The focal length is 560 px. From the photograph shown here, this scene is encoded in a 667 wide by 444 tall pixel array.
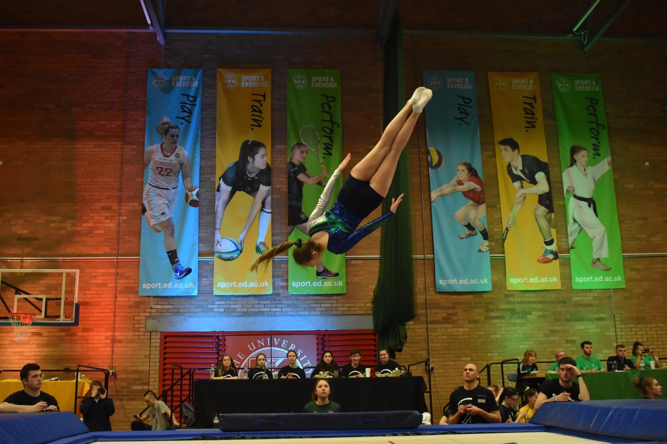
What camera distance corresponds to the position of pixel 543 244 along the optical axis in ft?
34.4

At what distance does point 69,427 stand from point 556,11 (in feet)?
37.5

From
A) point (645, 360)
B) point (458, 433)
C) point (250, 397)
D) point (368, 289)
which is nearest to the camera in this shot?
point (458, 433)

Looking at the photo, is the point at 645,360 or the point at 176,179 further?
the point at 176,179

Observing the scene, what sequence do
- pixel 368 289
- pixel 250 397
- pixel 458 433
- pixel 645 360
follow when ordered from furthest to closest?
pixel 368 289 > pixel 645 360 > pixel 250 397 > pixel 458 433

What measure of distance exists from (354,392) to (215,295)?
394cm

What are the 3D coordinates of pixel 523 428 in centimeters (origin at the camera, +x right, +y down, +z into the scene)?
(170, 186, 506)

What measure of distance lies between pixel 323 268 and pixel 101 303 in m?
3.96

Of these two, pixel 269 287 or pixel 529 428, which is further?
pixel 269 287

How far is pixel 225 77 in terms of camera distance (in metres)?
10.8

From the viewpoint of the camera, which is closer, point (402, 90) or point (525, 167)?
point (402, 90)

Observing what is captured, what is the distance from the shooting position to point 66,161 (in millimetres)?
10445

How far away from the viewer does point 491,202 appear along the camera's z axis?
10766 mm

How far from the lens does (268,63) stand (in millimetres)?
11016

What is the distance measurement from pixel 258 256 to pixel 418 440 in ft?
20.5

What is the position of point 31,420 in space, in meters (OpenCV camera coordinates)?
(-2.24, 1.47, 4.17)

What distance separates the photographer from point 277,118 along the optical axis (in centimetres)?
1080

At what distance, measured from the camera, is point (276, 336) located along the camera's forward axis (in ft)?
32.3

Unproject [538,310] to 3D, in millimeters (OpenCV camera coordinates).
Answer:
(3782, 1640, 10383)

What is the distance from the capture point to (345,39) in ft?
36.9

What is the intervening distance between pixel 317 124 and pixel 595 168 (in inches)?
215

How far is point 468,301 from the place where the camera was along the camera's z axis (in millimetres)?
10344

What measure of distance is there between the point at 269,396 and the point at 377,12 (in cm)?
785
